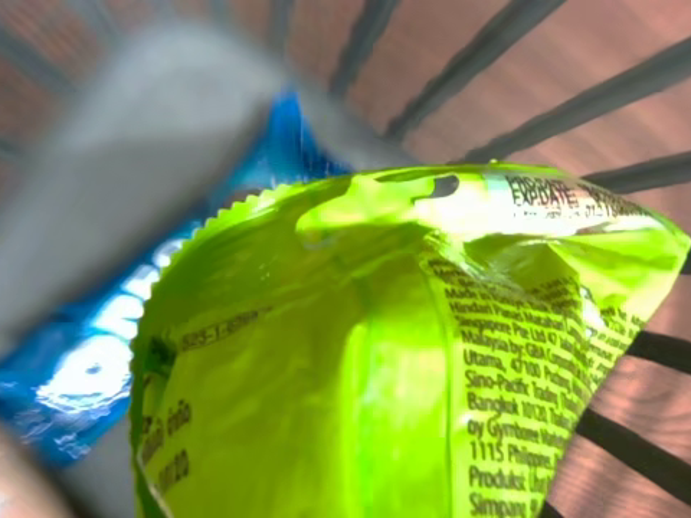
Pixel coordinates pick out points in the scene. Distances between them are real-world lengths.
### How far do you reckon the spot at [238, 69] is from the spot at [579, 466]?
329 millimetres

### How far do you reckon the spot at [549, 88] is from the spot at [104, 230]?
268 millimetres

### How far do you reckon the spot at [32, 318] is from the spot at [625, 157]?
358 millimetres

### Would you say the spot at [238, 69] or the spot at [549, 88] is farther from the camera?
The spot at [549, 88]

